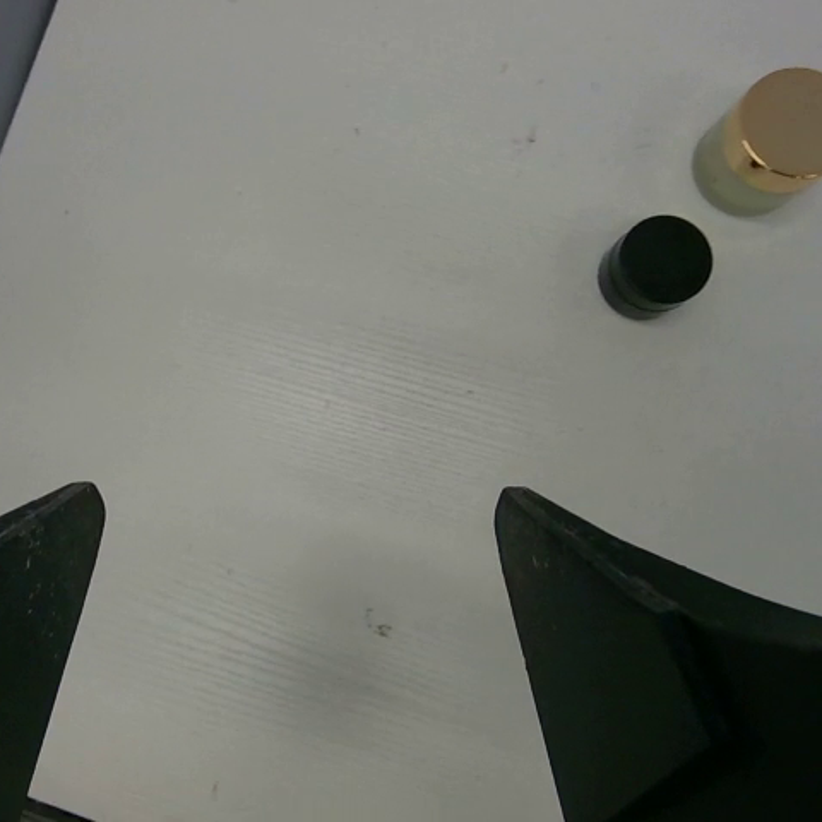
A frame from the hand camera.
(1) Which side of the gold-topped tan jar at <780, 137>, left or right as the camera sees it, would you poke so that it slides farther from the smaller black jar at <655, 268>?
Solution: Left.
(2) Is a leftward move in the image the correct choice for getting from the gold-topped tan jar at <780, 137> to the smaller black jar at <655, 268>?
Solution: Yes.
